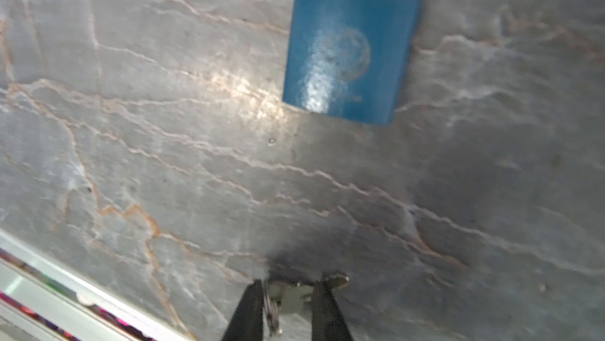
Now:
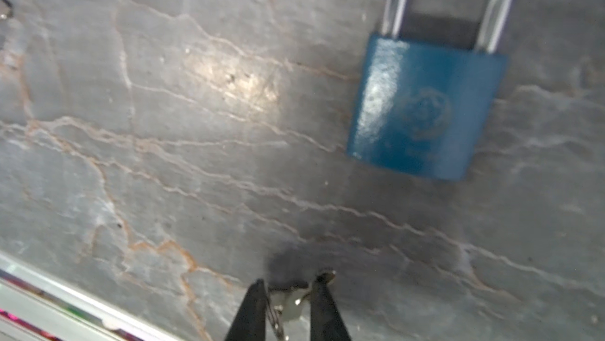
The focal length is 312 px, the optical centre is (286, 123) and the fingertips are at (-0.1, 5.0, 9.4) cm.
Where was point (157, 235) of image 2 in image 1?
[123, 199]
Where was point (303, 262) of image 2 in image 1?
[258, 226]
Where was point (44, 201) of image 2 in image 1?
[23, 165]
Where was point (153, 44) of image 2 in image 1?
[117, 5]
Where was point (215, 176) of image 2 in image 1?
[174, 136]
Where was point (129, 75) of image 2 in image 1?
[96, 36]
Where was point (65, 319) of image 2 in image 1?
[44, 293]
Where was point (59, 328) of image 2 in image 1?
[39, 304]
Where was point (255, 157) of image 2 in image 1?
[209, 115]
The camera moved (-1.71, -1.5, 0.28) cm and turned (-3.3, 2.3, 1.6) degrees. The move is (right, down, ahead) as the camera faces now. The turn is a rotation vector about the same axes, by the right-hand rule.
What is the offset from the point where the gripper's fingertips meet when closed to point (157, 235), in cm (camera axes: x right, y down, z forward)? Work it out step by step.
Match in image 1: (123, 199)
Lens distortion: small
Corrected for the turn = (123, 199) rotated by (3.3, -2.3, -1.6) degrees = (111, 186)
Disparity in y = 186 - 235 = -49 px
Pixels from centre = 186 - 123 = 63 px
Depth = (focal length × move down - pixels from centre × move ahead) / disparity = (312 × (-1.5) - 63 × 0.28) / (-49) = (-468 - 17.64) / (-49) = -485.64 / (-49) = 9.9 cm
Right of the camera ≈ -4.1 cm
Down from the camera ≈ 3.4 cm
From the fingertips = (right, down, depth) - fingertips = (-4.1, 3.4, 9.9) - (-0.1, 5.0, 9.4) = (-4.0, -1.6, 0.5) cm
Between the fingers? maybe
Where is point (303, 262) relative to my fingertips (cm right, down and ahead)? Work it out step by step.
Match in image 1: (258, 226)
Lens distortion: small
Corrected for the turn = (258, 226) rotated by (3.3, -2.3, -1.6) degrees = (249, 208)
Disparity in x = 249 - 303 = -54 px
Pixels from centre = 249 - 286 = -37 px
Depth = (focal length × move right - pixels from centre × move ahead) / disparity = (312 × (-1.71) - (-37) × 0.28) / (-54) = (-533.52 - (-10.36)) / (-54) = -523.16 / (-54) = 9.7 cm
Right of the camera ≈ 0.5 cm
Down from the camera ≈ 4.1 cm
From the fingertips = (right, down, depth) - fingertips = (0.5, 4.1, 9.7) - (-0.1, 5.0, 9.4) = (0.6, -0.9, 0.3) cm
Between the fingers? maybe
